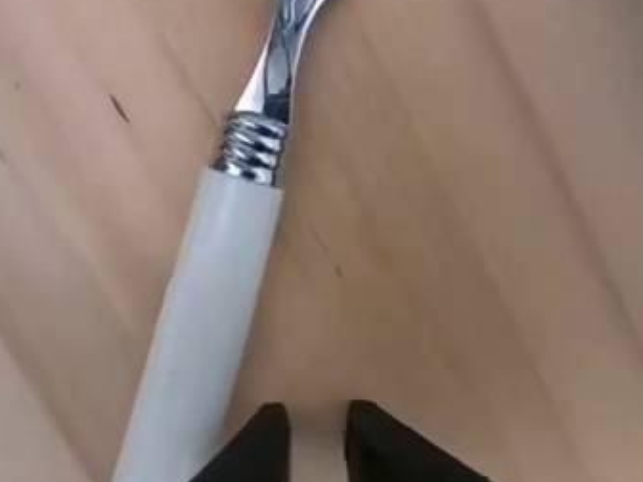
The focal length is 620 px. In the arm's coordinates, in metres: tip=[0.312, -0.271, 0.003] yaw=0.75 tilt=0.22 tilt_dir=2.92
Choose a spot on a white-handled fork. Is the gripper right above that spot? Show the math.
White-handled fork: at (213, 299)
Going straight down, the gripper lands at: (325, 418)
Gap right in the picture ≈ -0.018 m
Gap up in the picture ≈ 0.023 m
Picture right, in the arm's axes = (cos(yaw), sin(yaw)) = (cos(0.75), sin(0.75)) = (0.732, 0.682)
Picture up, in the arm's axes = (-sin(yaw), cos(yaw)) = (-0.682, 0.732)
Move = gap right × picture right + gap up × picture up = -0.018 × (0.732, 0.682) + 0.023 × (-0.682, 0.732) = (-0.029, 0.005) m
Target = tip + move = (0.312, -0.271) + (-0.029, 0.005) = (0.283, -0.266) m
Distance to move = √((-0.029)² + 0.005²) = 0.029 m
Lined up (within 0.02 m)? 0.029 ≥ 0.02, so no
